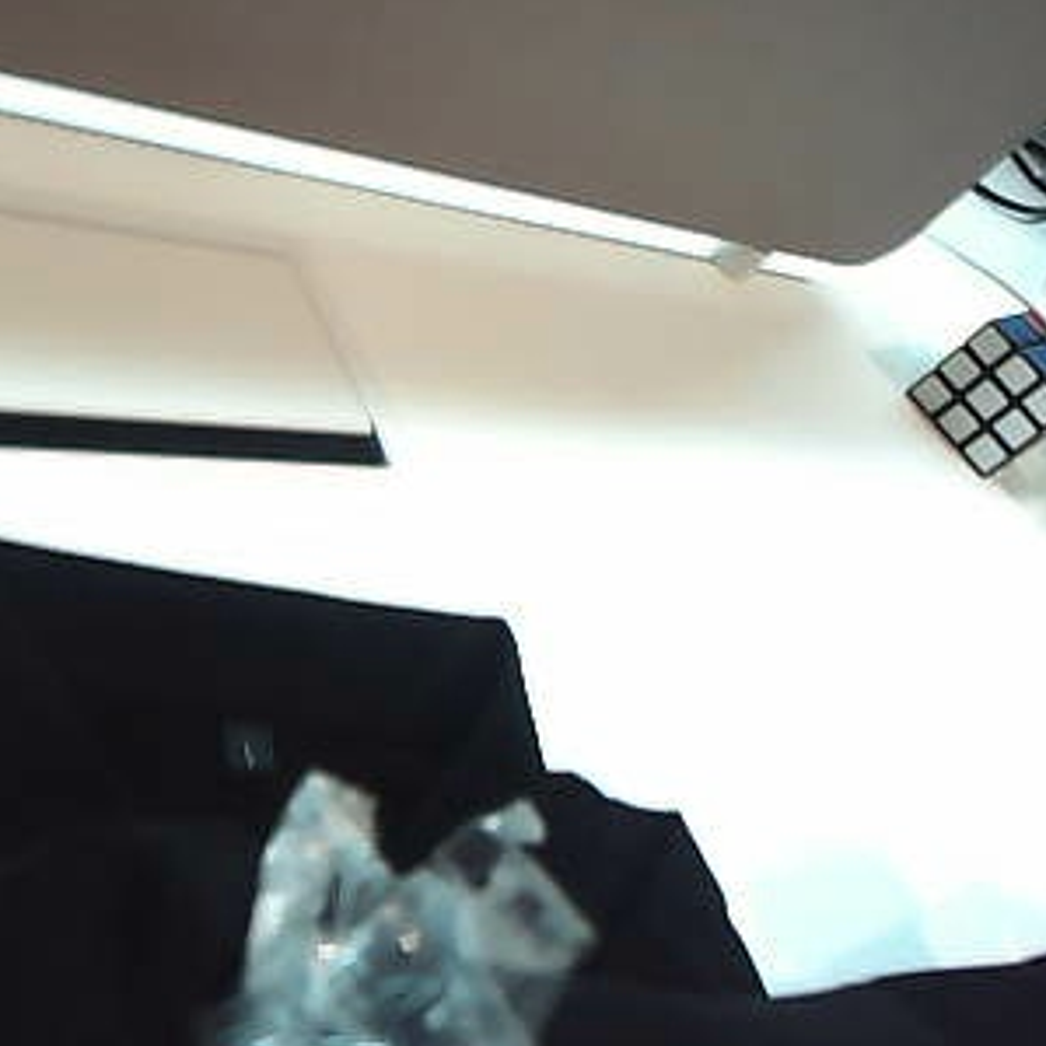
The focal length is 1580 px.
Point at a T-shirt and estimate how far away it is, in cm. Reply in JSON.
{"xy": [68, 781], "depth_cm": 34.8}
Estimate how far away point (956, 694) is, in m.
0.642
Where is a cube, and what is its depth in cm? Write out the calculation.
Location: (998, 397)
Edges: (963, 344), (1041, 439)
Span in pixels = √((1041 − 963)² + (439 − 344)²) = 123 px
Physical span ≈ 5.9 cm
Distance from the camera = focal length × physical span ÷ span in pixels = 1580 × 5.9 ÷ 123 = 75.8 cm
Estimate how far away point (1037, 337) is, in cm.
80.0
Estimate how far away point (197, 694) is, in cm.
39.2
